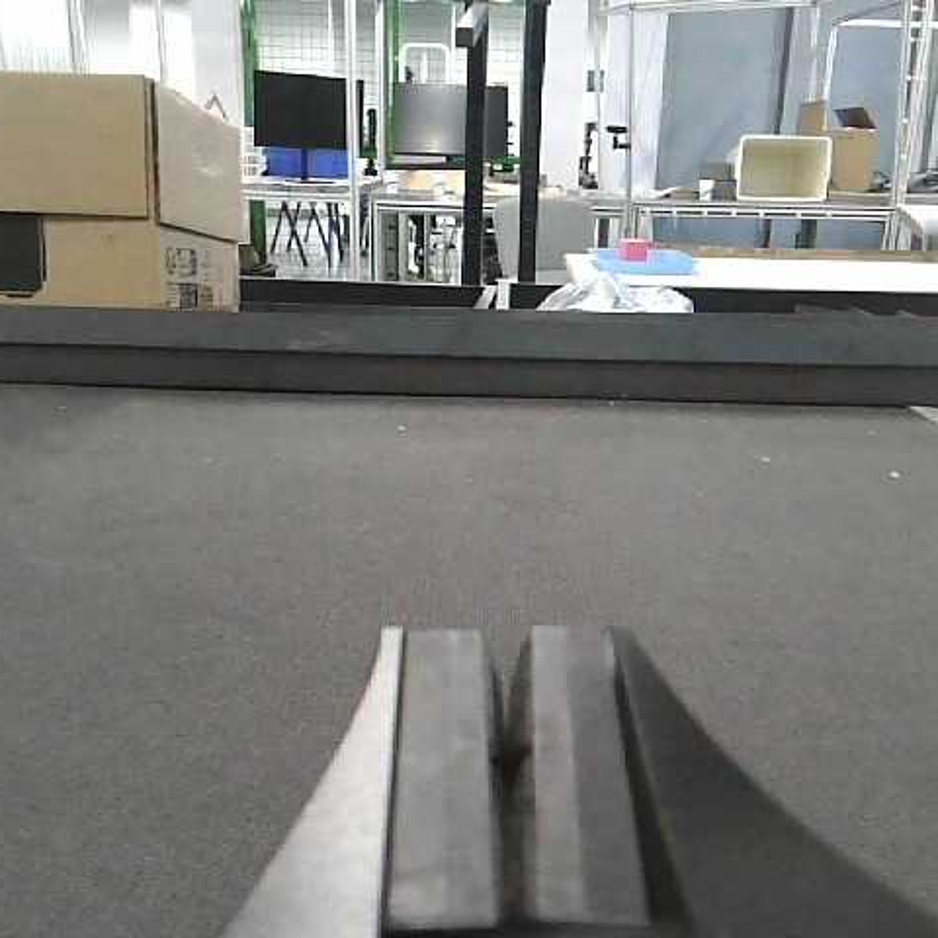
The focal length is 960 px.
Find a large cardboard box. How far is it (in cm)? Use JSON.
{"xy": [77, 190], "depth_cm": 90.0}
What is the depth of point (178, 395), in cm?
90.2
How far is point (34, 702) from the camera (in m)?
0.420
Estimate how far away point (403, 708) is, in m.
0.098
